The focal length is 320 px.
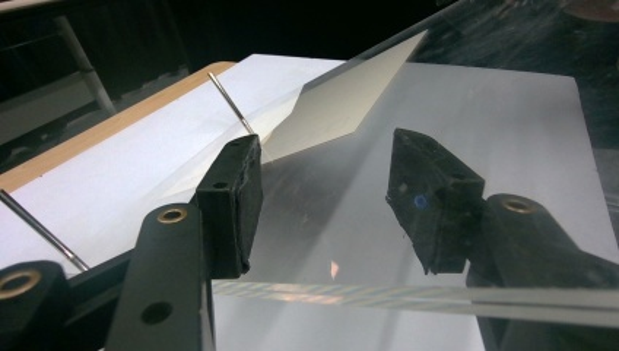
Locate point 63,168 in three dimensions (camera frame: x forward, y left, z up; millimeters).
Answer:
(350, 274, 8)

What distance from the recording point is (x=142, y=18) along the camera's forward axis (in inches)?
85.46

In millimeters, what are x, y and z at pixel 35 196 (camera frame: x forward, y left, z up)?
(314, 274, -21)

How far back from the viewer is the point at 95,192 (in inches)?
12.22

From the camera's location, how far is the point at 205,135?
380mm

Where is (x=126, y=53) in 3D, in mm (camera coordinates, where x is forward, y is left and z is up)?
(2154, 1256, 837)

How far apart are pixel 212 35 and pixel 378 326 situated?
1.425 meters

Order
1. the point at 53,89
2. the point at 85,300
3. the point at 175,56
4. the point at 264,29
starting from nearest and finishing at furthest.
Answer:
1. the point at 85,300
2. the point at 264,29
3. the point at 53,89
4. the point at 175,56

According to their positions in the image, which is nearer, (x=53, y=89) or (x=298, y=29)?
(x=298, y=29)

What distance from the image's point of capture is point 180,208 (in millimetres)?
78

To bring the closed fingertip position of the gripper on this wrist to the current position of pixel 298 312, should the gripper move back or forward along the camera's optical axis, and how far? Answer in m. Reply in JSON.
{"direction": "forward", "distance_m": 0.086}

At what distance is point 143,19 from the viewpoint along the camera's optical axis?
7.153 ft

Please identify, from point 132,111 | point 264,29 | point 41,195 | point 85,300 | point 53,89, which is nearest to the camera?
point 85,300

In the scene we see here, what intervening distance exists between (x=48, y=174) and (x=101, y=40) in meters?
2.127

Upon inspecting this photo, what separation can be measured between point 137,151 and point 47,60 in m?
1.734

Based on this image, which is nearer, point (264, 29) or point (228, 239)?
point (228, 239)

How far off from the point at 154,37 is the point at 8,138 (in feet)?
4.039

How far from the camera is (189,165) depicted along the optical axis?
0.326m

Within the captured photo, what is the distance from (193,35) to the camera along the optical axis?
4.500 feet

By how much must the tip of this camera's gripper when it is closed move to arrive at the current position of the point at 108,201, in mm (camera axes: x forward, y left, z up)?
(190, 194, -29)

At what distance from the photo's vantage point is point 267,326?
0.614 ft

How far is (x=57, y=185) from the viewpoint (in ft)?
1.068

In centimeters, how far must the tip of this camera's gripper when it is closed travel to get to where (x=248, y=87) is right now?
40.7

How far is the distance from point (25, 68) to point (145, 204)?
184.0 centimetres

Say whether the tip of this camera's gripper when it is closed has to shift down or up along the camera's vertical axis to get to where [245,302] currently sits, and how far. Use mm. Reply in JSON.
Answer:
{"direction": "down", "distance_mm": 85}

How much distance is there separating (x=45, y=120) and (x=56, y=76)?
0.792 feet

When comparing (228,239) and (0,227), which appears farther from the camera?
(0,227)
